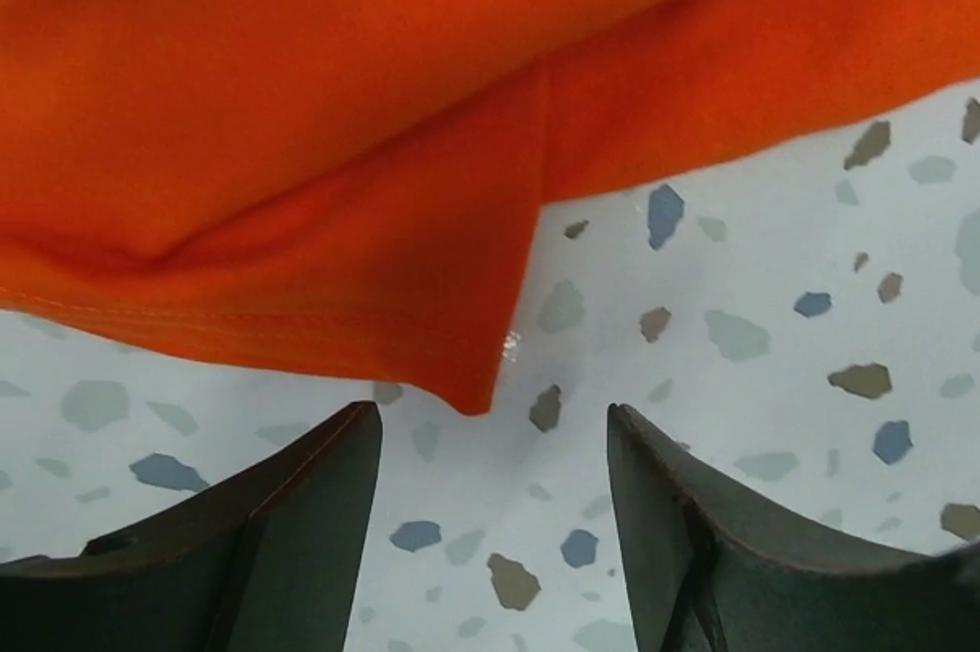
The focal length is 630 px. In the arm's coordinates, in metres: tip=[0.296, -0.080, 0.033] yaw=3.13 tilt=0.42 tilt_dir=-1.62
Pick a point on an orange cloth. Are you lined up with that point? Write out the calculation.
Orange cloth: pixel (288, 136)
Spot straight below the gripper: (493, 387)
Gap right in the image ≈ -0.036 m
Gap up in the image ≈ 0.065 m
Image right, in the arm's axes = (cos(yaw), sin(yaw)) = (cos(3.13), sin(3.13)) = (-1.000, 0.012)
Image up, in the arm's axes = (-sin(yaw), cos(yaw)) = (-0.012, -1.000)
Move = gap right × image right + gap up × image up = -0.036 × (-1.000, 0.012) + 0.065 × (-0.012, -1.000) = (0.035, -0.065) m
Target = tip + move = (0.296, -0.080) + (0.035, -0.065) = (0.331, -0.145) m
Distance to move = √(0.035² + (-0.065)²) = 0.074 m
Lined up (within 0.02 m)? 0.074 ≥ 0.02, so no
